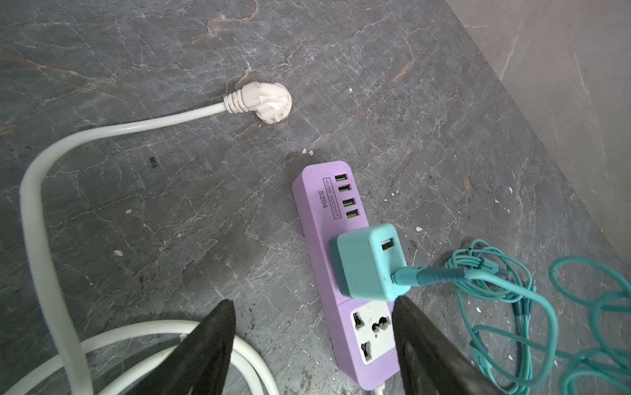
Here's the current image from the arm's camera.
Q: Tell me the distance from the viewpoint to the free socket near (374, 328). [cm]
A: 17.1 centimeters.
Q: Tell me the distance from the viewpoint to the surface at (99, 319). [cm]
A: 13.6 centimeters.
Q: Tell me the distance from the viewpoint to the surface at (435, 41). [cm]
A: 39.8 centimeters.
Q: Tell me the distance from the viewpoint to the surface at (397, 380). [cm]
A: 19.1 centimeters.
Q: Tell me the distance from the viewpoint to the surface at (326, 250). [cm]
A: 17.2 centimeters.
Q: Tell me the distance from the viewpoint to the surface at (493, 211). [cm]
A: 30.8 centimeters.
